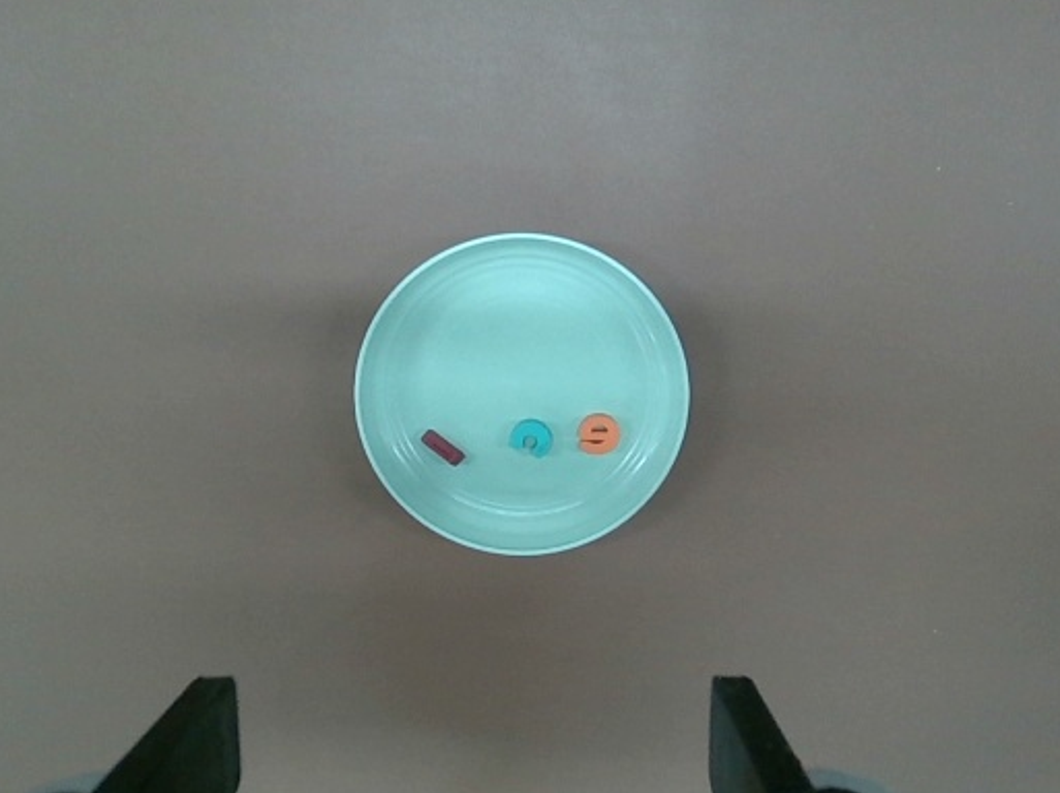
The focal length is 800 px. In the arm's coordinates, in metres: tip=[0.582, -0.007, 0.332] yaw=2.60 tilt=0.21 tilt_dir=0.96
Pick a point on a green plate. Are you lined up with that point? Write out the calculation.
Green plate: at (480, 331)
Going straight down, the gripper lands at: (516, 334)
Offset right in the picture ≈ -0.023 m
Offset up in the picture ≈ 0.003 m
Picture right, in the arm's axes = (cos(yaw), sin(yaw)) = (cos(2.60), sin(2.60)) = (-0.857, 0.516)
Picture up, in the arm's axes = (-sin(yaw), cos(yaw)) = (-0.516, -0.857)
Move = offset right × picture right + offset up × picture up = -0.023 × (-0.857, 0.516) + 0.003 × (-0.516, -0.857) = (0.018, -0.014) m
Goal = tip + move = (0.582, -0.007) + (0.018, -0.014) = (0.600, -0.021) m
Distance to move = √(0.018² + (-0.014)²) = 0.023 m
Lined up (within 0.02 m)? 0.023 ≥ 0.02, so no
